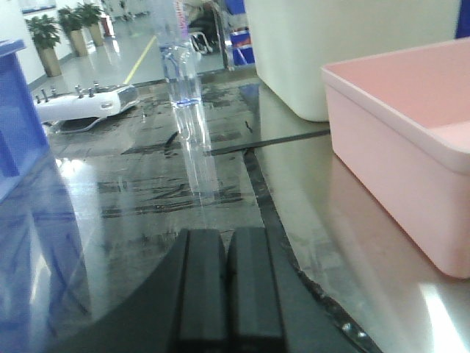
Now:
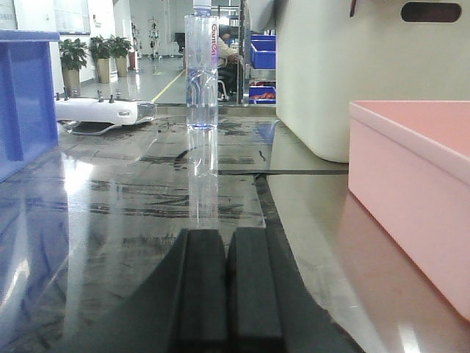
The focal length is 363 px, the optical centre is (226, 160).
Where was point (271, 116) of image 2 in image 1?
[253, 77]
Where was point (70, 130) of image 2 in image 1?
[58, 130]
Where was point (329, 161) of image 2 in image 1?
[313, 122]
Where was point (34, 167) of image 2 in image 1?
[32, 177]
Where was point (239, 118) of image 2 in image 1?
[222, 85]
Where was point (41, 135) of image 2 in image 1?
[30, 141]
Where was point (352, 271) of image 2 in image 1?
[340, 239]
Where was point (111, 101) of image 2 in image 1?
[91, 95]
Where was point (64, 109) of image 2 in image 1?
[47, 110]
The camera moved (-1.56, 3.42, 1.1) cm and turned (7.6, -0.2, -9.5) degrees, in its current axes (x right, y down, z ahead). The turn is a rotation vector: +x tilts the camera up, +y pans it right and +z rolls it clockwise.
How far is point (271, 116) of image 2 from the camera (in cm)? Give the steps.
In image 1: (253, 77)
Lens distortion: small
Corrected for the turn = (253, 77) rotated by (-7.6, 0.2, 9.5) degrees = (263, 132)
Parallax in y = 132 - 116 = 16 px
Pixels from centre = 132 - 160 = -28 px
Depth = (focal length * move down - pixels from centre * move ahead) / parallax = (363 * 3.42 - (-28) * 1.1) / 16 = (1241.46 - (-30.8)) / 16 = 1272.26 / 16 = 79.5 cm
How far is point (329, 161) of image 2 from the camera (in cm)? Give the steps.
In image 1: (313, 122)
Lens distortion: small
Corrected for the turn = (313, 122) rotated by (-7.6, 0.2, 9.5) degrees = (315, 185)
Parallax in y = 185 - 161 = 24 px
Pixels from centre = 185 - 160 = 25 px
Depth = (focal length * move down - pixels from centre * move ahead) / parallax = (363 * 3.42 - 25 * 1.1) / 24 = (1241.46 - 27.5) / 24 = 1213.96 / 24 = 50.6 cm
